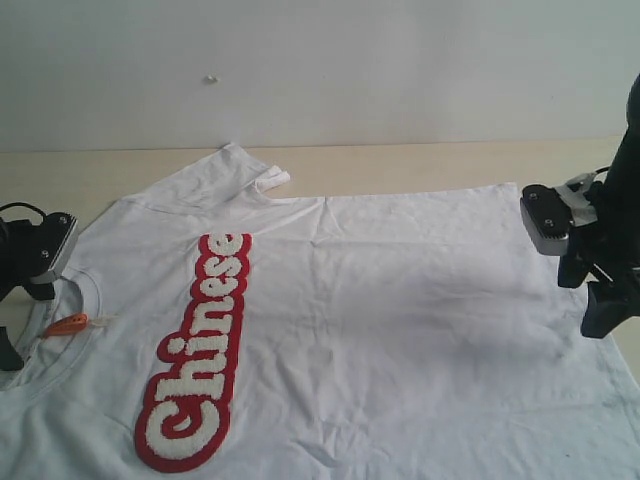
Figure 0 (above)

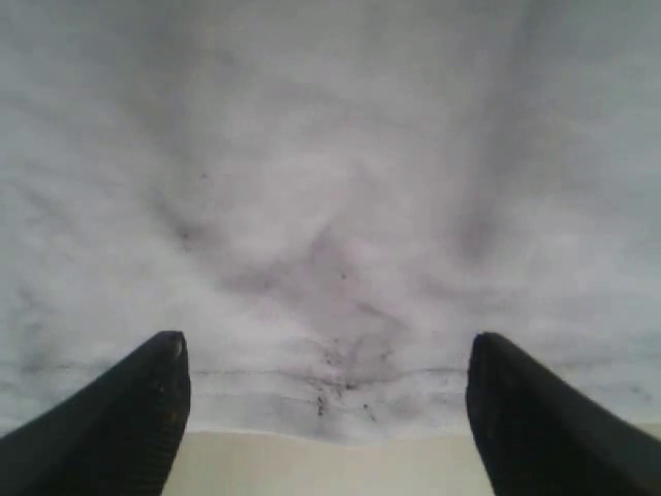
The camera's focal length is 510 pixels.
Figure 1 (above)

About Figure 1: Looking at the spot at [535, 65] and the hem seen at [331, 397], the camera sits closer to the spot at [535, 65].
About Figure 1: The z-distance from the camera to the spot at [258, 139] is 5.5 inches.
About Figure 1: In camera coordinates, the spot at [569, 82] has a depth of 5.0 inches.
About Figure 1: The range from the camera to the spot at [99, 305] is 6.2 inches.
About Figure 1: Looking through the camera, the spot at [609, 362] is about 5.7 inches away.
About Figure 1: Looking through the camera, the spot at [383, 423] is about 6.3 inches away.
